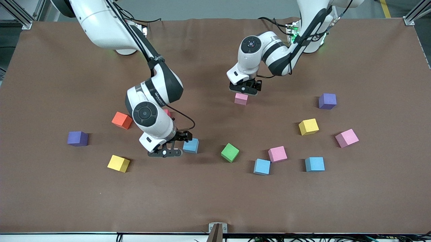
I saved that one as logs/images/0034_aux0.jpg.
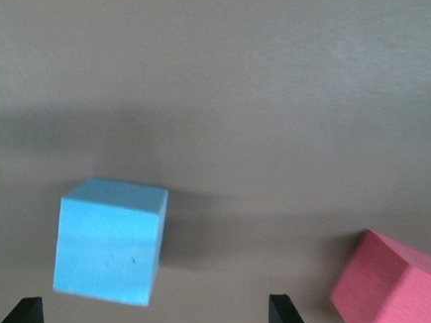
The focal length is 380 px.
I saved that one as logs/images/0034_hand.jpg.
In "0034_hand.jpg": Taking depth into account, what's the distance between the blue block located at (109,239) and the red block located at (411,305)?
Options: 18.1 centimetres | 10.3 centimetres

18.1 centimetres

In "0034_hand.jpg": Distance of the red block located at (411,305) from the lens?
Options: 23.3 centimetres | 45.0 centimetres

23.3 centimetres

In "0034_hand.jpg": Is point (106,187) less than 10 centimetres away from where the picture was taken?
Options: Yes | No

No

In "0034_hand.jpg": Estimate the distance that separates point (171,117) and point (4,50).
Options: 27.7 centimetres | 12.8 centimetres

12.8 centimetres

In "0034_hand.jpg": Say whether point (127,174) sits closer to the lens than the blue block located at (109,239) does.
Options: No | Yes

No

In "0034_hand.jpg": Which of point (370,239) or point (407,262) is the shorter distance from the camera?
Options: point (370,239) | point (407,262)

point (407,262)

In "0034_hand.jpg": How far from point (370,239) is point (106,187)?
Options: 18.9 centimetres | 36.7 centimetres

18.9 centimetres

